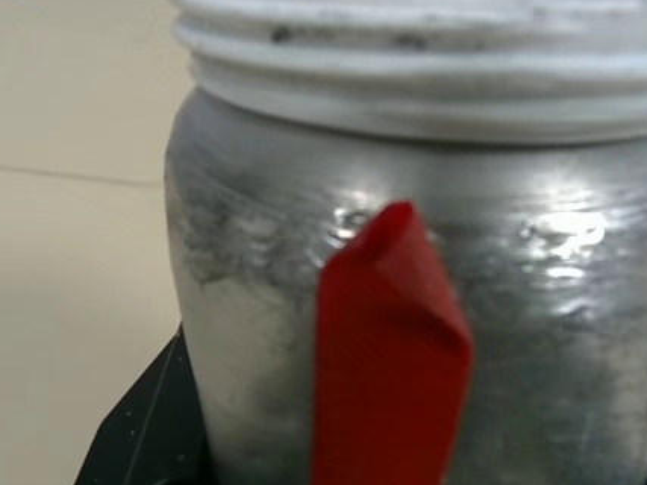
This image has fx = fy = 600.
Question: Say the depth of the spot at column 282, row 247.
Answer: 5.4 cm

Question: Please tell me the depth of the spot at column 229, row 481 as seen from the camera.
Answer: 6.0 cm

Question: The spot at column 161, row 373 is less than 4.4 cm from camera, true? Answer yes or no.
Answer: No

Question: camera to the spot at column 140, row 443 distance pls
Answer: 6.2 cm

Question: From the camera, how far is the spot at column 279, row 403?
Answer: 5.4 cm

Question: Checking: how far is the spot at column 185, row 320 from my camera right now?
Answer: 5.9 cm

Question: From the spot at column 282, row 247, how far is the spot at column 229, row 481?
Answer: 2.6 cm

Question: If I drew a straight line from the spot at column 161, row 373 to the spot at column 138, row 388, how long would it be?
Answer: 0.3 cm

